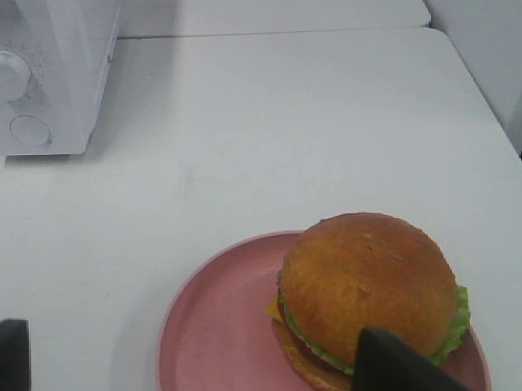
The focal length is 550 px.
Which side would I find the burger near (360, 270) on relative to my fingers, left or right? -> Hmm, right.
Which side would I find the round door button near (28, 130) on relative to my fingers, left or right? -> Hmm, left.
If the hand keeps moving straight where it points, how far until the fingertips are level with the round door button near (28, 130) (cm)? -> Approximately 40.2 cm.
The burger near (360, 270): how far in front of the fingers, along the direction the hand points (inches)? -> Looks like 6.7 in.
